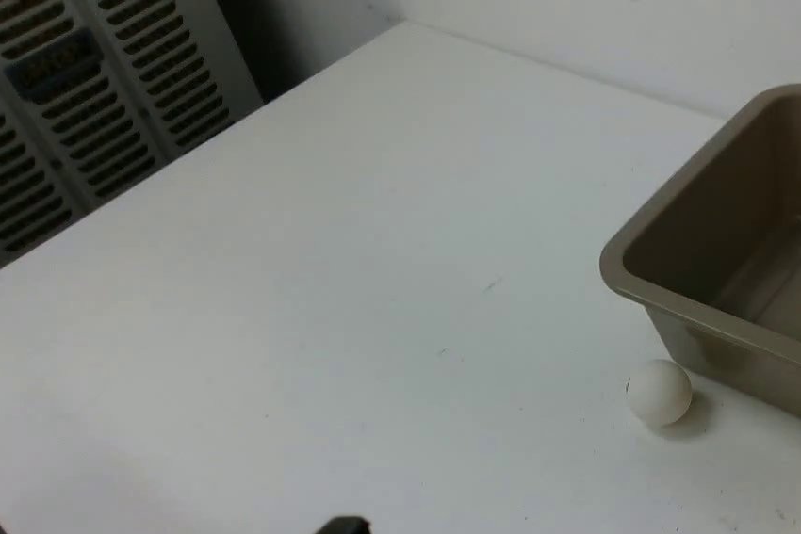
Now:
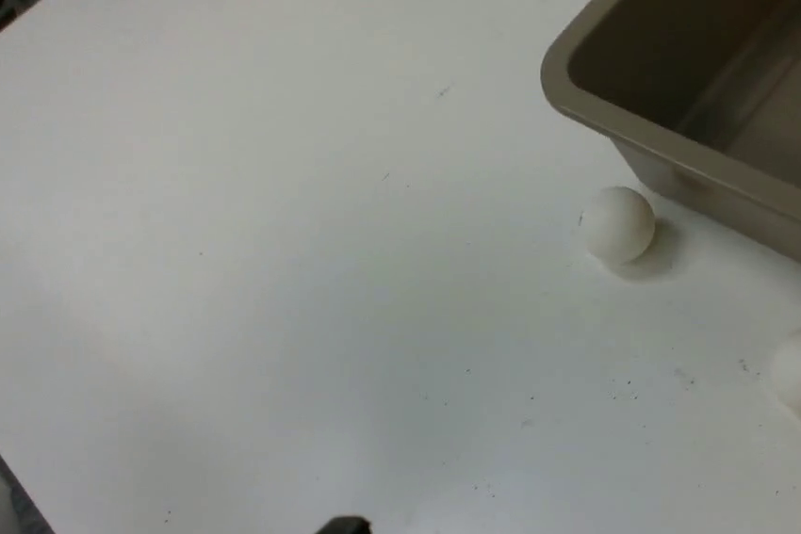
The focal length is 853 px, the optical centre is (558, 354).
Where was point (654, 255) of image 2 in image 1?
[691, 420]
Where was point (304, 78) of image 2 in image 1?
[362, 271]
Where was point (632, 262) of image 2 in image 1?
[672, 425]
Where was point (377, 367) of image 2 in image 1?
[438, 515]
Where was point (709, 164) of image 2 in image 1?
[752, 334]
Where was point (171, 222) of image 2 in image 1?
[237, 388]
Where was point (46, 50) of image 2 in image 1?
[116, 241]
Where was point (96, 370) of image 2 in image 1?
[160, 518]
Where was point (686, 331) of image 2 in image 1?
[725, 484]
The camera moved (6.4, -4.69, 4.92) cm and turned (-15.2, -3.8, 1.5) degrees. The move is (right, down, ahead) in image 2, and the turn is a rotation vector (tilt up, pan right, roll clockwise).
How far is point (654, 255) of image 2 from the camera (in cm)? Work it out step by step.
In image 1: (691, 420)
Lens distortion: small
Without the rotation = (691, 420) rotated by (15.2, 3.8, -1.5) degrees = (751, 187)
Shift in x = 751 - 654 = 97 px
Pixels from centre = 751 - 558 = 193 px
Depth = (focal length * move right - pixels from centre * move ahead) / shift = (853 * 6.4 - 193 * 4.92) / 97 = (5459.2 - 949.56) / 97 = 4509.64 / 97 = 46.5 cm
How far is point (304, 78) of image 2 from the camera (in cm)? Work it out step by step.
In image 1: (362, 271)
Lens distortion: small
Without the rotation = (362, 271) rotated by (15.2, 3.8, -1.5) degrees = (405, 38)
Shift in x = 405 - 304 = 101 px
Pixels from centre = 405 - 558 = -153 px
Depth = (focal length * move right - pixels from centre * move ahead) / shift = (853 * 6.4 - (-153) * 4.92) / 101 = (5459.2 - (-752.76)) / 101 = 6211.96 / 101 = 61.5 cm
